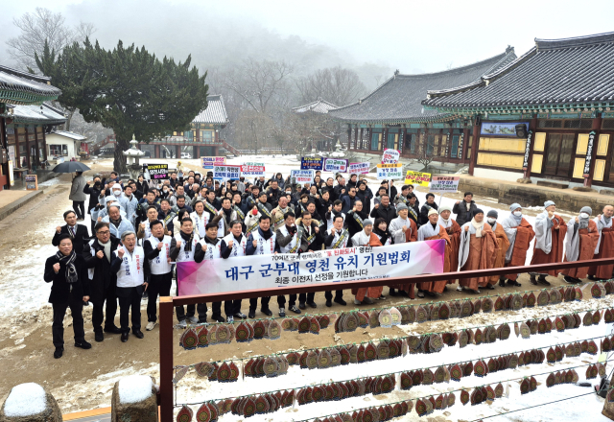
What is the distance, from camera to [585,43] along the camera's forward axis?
19.3 m

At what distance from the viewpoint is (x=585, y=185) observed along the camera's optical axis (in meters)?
17.0

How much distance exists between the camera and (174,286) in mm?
8234

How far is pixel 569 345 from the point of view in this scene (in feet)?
13.5

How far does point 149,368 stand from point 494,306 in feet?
14.2

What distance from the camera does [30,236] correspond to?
11891 mm

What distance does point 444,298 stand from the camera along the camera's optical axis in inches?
312

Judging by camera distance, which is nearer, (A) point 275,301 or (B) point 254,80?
(A) point 275,301

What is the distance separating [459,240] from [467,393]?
188 inches

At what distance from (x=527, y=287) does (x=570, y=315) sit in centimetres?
493

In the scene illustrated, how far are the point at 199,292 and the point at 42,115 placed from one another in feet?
87.6

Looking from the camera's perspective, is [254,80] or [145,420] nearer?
[145,420]

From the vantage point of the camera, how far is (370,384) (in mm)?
3631

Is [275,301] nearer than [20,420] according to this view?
No

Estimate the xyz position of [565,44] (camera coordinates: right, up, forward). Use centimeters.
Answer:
(1296, 835, 2020)

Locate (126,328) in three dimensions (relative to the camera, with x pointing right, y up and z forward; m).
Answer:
(-2.73, -1.77, 6.08)

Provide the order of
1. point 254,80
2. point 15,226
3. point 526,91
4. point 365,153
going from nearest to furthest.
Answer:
point 15,226 < point 526,91 < point 365,153 < point 254,80

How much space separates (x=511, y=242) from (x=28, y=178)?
20690mm

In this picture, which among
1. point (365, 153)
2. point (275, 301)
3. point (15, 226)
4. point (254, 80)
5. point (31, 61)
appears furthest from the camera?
point (254, 80)

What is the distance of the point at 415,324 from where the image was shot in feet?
22.4

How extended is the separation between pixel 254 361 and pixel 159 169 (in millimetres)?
10641

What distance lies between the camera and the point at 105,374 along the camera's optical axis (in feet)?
17.1

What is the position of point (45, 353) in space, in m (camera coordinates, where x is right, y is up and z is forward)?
(-3.70, -2.02, 5.71)
